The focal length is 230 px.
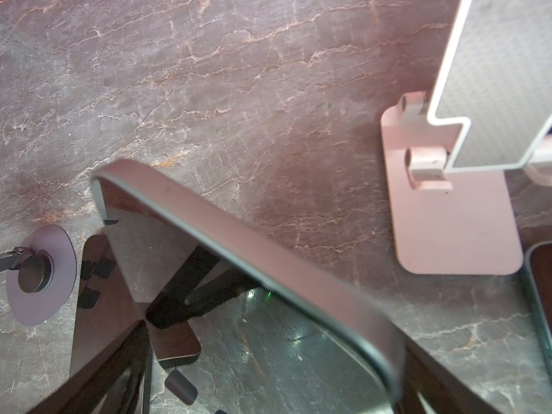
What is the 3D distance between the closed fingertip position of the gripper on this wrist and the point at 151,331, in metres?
0.04

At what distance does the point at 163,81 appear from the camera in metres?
0.23

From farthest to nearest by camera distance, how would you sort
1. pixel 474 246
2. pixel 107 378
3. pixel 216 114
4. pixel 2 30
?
pixel 2 30 > pixel 216 114 > pixel 474 246 > pixel 107 378

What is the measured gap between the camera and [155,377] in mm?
175

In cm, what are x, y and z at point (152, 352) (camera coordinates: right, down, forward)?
(-9.6, 10.5, 17.6)

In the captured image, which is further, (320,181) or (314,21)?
(314,21)

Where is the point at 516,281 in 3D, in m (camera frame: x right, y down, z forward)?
(0.144, 0.042, 0.154)

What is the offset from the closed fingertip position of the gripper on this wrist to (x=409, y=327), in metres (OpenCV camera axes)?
(0.092, 0.023, 0.062)

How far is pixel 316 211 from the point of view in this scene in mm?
179

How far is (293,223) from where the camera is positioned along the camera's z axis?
0.591 ft

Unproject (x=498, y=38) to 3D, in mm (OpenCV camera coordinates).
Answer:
(78, -56, 87)

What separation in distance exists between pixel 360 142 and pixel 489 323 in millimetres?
132

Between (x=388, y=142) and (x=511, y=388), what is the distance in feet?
0.49

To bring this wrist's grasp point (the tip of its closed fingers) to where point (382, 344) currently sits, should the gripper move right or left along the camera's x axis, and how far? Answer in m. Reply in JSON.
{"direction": "right", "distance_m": 0.037}

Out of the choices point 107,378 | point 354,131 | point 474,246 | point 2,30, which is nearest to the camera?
point 107,378

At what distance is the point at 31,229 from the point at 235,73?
255 mm

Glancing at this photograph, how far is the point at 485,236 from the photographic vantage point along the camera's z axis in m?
0.15

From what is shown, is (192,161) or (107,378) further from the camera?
(192,161)

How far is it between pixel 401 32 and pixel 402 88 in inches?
1.89

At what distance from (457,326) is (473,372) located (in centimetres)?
2.4

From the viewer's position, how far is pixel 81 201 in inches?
8.52

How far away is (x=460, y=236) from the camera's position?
0.513 feet

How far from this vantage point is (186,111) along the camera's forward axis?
0.22 meters

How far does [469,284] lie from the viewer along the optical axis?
0.516 feet

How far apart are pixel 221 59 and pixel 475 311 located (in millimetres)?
268

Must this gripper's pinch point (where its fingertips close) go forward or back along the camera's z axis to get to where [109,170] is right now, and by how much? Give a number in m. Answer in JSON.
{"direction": "back", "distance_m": 0.050}

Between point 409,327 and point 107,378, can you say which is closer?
point 107,378
